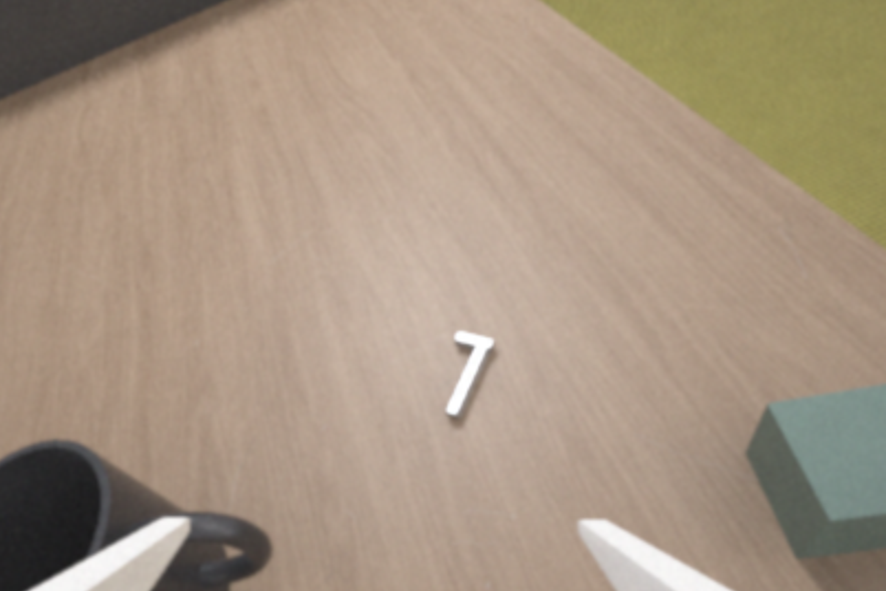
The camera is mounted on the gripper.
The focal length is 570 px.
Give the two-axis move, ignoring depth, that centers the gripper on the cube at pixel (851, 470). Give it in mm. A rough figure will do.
141 to the right, 8 up

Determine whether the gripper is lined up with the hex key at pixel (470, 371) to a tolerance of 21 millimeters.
no

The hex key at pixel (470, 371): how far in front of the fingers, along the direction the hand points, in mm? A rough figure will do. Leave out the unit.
120

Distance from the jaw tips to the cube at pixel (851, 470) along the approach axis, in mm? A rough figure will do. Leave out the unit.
23

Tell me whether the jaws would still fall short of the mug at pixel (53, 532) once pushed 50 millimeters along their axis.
yes

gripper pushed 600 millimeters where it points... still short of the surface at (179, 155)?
no

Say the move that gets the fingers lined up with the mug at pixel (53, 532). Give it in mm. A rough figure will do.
139 to the left, 38 down

